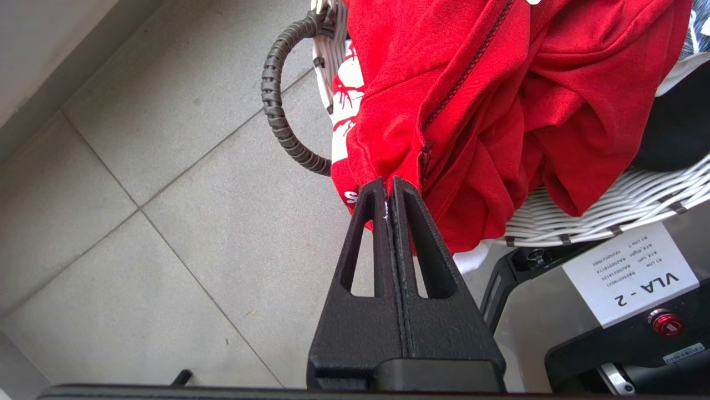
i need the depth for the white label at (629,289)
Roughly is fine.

~38 centimeters.

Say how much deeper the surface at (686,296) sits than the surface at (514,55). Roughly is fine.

~21 centimeters.

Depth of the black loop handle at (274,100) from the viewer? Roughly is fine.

~24 centimeters.

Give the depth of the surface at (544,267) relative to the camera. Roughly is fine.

~38 centimeters.

